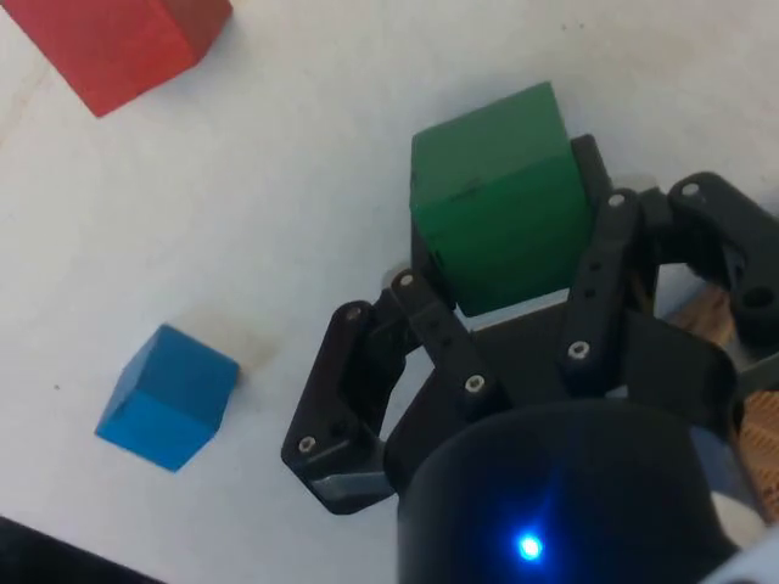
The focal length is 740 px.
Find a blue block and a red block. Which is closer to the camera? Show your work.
Blue block: pixel (164, 398), depth ≈ 37.6 cm
Red block: pixel (111, 39), depth ≈ 25.2 cm
Depths: 25.2 < 37.6
Closer: red block
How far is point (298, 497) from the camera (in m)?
0.50
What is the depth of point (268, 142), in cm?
33.0
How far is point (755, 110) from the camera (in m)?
0.31
